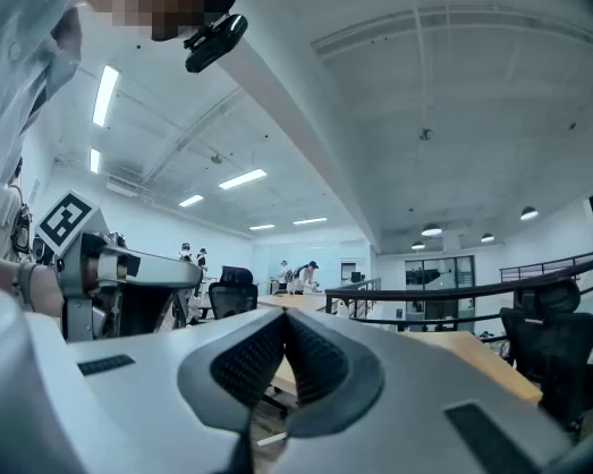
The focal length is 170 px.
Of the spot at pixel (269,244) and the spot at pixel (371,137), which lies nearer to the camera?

spot at pixel (371,137)

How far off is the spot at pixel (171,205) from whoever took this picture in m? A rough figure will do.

4.6

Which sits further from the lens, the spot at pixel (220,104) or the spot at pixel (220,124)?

spot at pixel (220,124)

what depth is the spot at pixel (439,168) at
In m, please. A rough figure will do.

3.1

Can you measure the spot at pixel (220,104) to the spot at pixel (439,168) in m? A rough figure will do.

4.5

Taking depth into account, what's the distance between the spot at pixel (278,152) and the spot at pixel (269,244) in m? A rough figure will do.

3.7

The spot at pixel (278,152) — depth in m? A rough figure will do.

3.3

